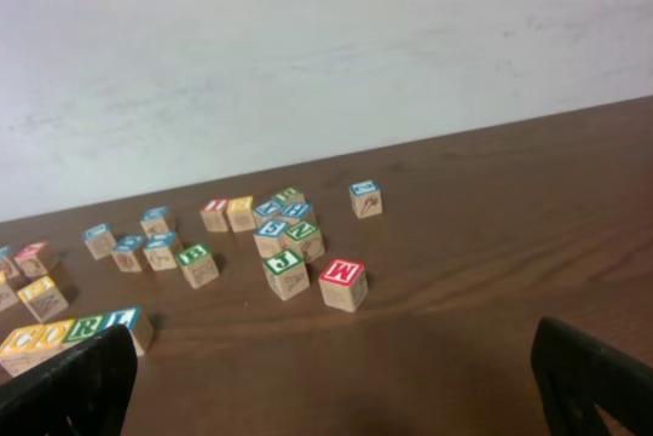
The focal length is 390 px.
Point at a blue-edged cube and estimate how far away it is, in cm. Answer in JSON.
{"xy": [165, 246], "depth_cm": 42.4}
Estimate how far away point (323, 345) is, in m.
0.310
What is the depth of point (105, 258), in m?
0.485
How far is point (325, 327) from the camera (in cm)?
32.5
